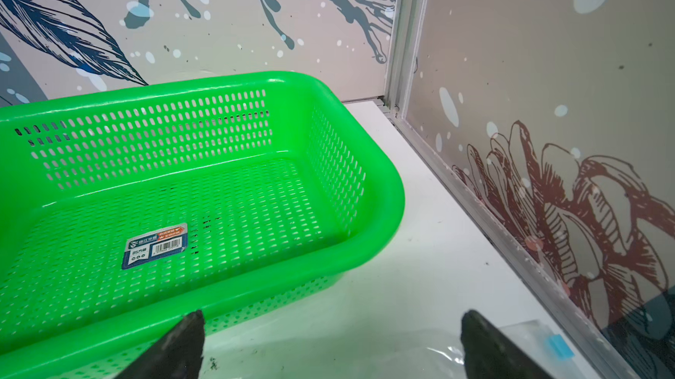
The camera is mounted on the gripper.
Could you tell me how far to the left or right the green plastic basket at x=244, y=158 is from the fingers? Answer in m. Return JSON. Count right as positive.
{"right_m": -0.120}

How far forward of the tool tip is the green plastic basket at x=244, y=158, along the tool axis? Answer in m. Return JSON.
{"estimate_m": 0.252}

